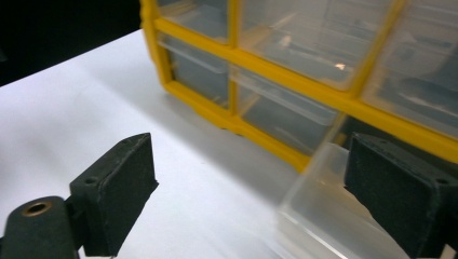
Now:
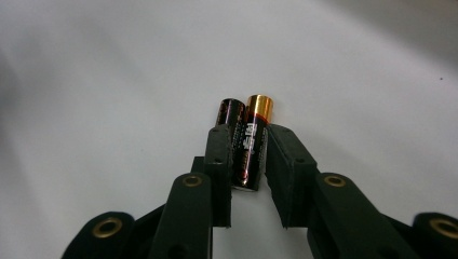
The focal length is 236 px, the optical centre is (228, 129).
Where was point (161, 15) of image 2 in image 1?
[78, 134]
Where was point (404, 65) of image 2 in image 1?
[190, 157]
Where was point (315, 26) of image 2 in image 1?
[156, 139]
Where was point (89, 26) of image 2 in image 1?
[31, 141]
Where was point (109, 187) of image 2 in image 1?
hidden
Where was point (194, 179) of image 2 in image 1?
on the gripper
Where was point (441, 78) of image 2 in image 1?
[202, 162]
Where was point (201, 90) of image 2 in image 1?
hidden
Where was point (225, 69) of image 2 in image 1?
hidden
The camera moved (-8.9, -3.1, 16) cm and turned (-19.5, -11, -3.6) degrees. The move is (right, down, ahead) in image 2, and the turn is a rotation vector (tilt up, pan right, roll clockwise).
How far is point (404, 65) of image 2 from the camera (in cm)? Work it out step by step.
In image 1: (190, 157)
Lens distortion: small
With the camera's turn undone = (190, 157) rotated by (19.5, 11, 3.6) degrees = (237, 75)
Disparity in x = 237 − 404 = -167 px
Pixels from centre = 237 − 228 = 9 px
Depth = (focal length × move right − pixels from centre × move ahead) ÷ disparity = (236 × (-8.9) − 9 × 16) ÷ (-167) = (-2100.4 − 144) ÷ (-167) = -2244.4 ÷ (-167) = 13.4 cm
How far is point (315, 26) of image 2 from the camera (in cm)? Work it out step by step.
In image 1: (156, 139)
Lens distortion: small
With the camera's turn undone = (156, 139) rotated by (19.5, 11, 3.6) degrees = (204, 54)
Disparity in x = 204 − 315 = -111 px
Pixels from centre = 204 − 228 = -24 px
Depth = (focal length × move right − pixels from centre × move ahead) ÷ disparity = (236 × (-8.9) − (-24) × 16) ÷ (-111) = (-2100.4 − (-384)) ÷ (-111) = -1716.4 ÷ (-111) = 15.5 cm
